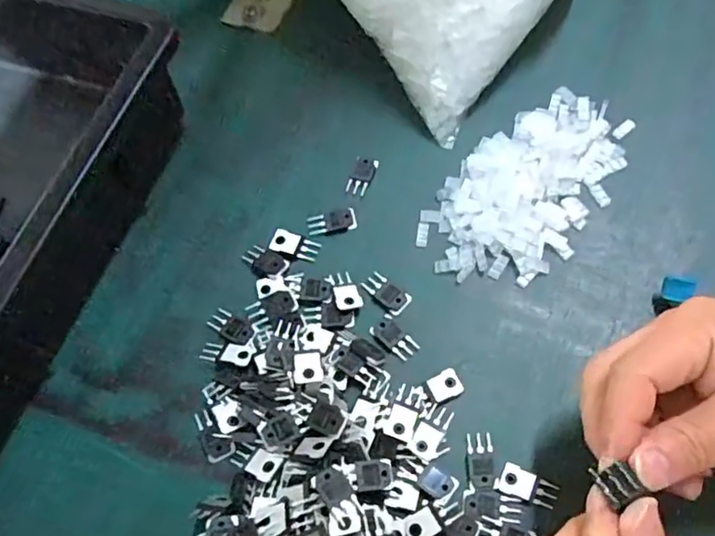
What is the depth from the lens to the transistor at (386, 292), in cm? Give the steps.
Edge pixels: (367, 277), (404, 309)
True size parallel to the image plane ≈ 3.0 cm
Size in pixels = √((404 - 367)² + (309 - 277)²) = 49 px
Focal length ≈ 580 px
Distance from the camera = focal length × true size / size in pixels = 580 × 3.0 / 49 = 35.5 cm
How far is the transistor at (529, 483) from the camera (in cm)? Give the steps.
Edge pixels: (499, 475), (555, 503)
True size parallel to the image plane ≈ 3.3 cm
Size in pixels = √((555 - 499)² + (503 - 475)²) = 63 px
Distance from the camera = focal length × true size / size in pixels = 580 × 3.3 / 63 = 30.4 cm
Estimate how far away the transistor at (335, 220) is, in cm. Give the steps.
Edge pixels: (307, 228), (356, 217)
True size parallel to the image plane ≈ 3.3 cm
Size in pixels = √((356 - 307)² + (228 - 217)²) = 50 px
Distance from the camera = focal length × true size / size in pixels = 580 × 3.3 / 50 = 38.3 cm
